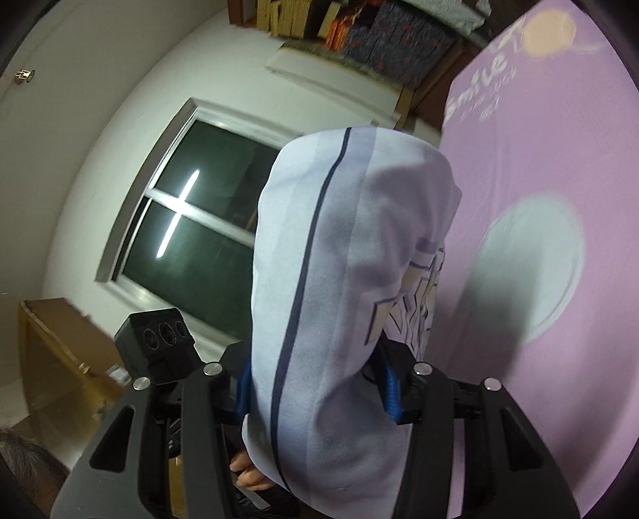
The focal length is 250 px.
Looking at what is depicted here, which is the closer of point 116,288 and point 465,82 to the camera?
point 465,82

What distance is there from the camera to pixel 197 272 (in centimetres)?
117.8

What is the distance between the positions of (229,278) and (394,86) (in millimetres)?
1474

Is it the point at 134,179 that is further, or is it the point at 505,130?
the point at 134,179

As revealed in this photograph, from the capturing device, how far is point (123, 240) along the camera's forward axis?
3.532ft

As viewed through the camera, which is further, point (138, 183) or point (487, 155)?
point (138, 183)

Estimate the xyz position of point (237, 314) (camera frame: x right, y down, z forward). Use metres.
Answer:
(-0.405, 0.268, 1.208)

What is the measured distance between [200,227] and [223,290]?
352 millimetres

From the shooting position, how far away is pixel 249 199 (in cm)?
122.8

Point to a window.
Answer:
[192, 223]

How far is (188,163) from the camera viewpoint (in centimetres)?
116.2

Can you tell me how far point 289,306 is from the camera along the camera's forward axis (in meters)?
0.076

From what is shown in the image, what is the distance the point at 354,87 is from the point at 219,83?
2.567ft

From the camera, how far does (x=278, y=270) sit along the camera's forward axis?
0.079 meters

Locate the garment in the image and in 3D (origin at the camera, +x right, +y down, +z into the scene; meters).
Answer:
(344,260), at (0.008, -0.001, 0.075)

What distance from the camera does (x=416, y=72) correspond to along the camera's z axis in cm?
99.9

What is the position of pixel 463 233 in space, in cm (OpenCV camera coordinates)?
(20.5, -4.1, 29.8)

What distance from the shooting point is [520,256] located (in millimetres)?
185

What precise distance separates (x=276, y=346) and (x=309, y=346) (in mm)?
11
